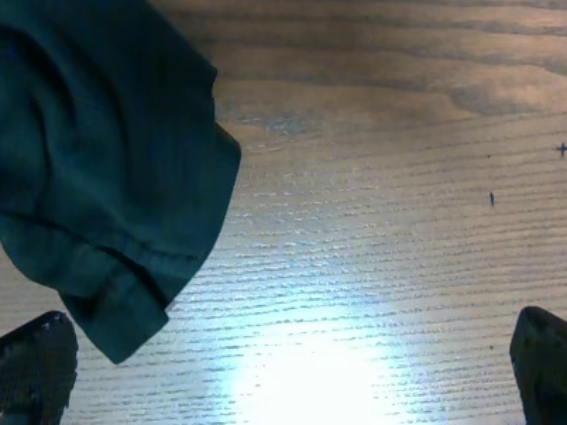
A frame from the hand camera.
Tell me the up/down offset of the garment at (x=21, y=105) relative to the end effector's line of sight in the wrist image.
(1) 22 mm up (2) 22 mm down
(1)
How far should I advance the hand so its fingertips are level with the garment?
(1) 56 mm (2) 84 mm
(2)
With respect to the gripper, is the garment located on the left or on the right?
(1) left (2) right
(1)
